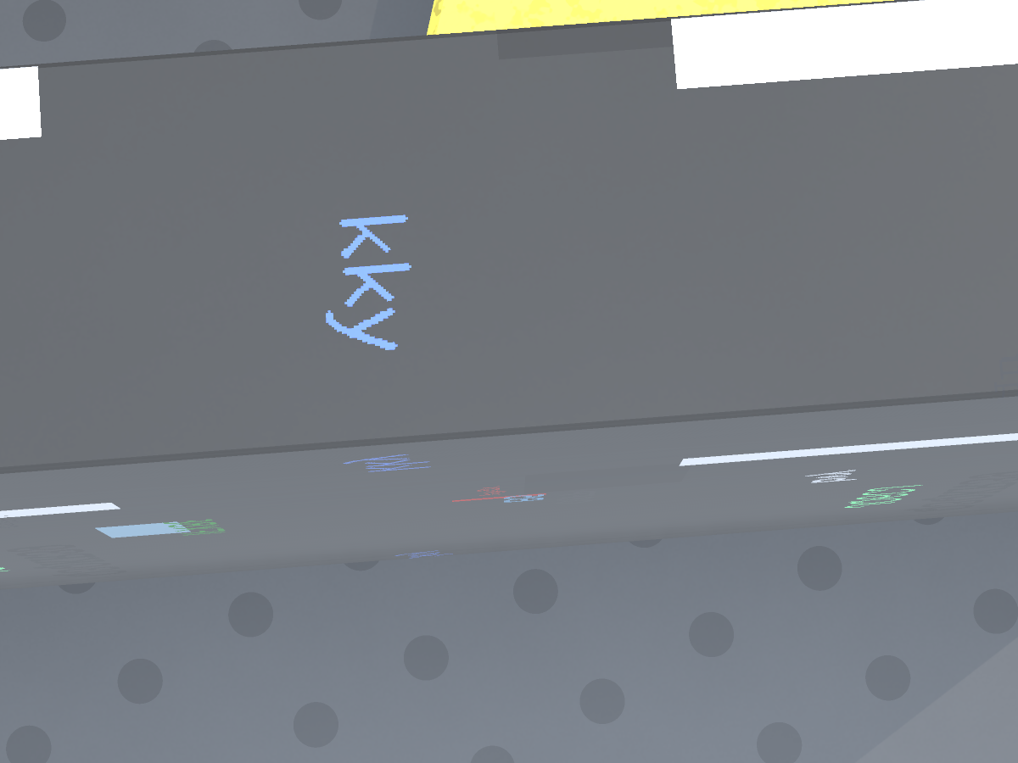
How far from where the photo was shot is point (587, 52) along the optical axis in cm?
34.6

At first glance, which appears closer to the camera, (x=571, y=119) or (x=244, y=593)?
(x=571, y=119)

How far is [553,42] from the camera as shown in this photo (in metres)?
0.346

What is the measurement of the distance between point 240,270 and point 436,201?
2.7cm

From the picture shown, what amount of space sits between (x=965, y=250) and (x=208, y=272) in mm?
99

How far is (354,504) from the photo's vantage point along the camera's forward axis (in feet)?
1.353

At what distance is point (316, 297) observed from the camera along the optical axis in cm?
34.1

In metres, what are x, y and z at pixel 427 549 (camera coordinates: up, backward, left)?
(-0.033, -0.511, 0.016)

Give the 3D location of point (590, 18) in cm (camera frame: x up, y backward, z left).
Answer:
(7.2, -52.1, -1.6)

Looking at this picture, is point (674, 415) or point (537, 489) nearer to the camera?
point (674, 415)

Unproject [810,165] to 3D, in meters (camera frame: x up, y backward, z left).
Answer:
(0.028, -0.344, -0.040)

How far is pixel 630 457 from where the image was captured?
37.7 centimetres

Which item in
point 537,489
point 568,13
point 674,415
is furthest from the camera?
point 568,13

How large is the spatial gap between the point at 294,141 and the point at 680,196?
0.051 meters

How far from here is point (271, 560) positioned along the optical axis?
1.669 feet

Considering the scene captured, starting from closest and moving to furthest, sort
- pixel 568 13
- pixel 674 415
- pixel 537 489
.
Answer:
pixel 674 415 → pixel 537 489 → pixel 568 13

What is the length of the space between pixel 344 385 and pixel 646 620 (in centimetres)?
20.1

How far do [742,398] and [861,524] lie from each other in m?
0.198

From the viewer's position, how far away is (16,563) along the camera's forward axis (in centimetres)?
47.1

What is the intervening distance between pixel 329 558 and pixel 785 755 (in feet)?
0.328

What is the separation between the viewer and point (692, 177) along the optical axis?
0.344m

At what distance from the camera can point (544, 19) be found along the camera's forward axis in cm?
52.1

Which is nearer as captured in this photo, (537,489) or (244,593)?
(537,489)
